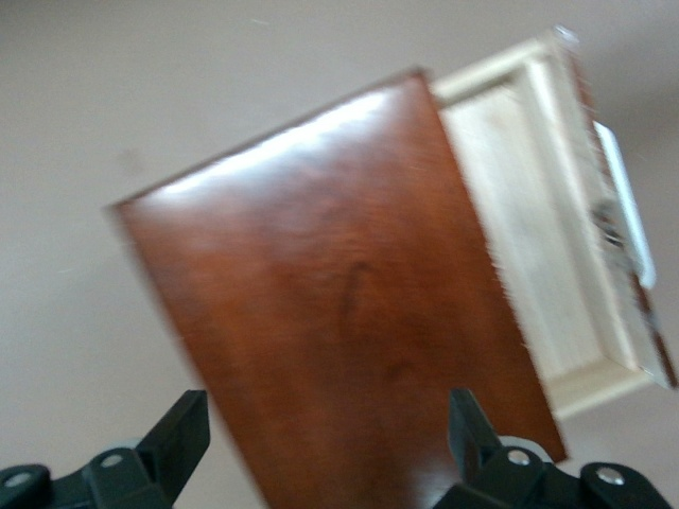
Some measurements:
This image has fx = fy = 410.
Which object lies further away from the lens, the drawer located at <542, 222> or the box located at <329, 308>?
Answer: drawer
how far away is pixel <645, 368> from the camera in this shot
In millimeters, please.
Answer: 380
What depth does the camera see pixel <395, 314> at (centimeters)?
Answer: 32.1
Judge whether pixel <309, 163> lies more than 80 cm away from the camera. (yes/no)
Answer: no
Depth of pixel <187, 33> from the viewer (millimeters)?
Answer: 482
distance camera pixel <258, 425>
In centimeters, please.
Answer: 33.8
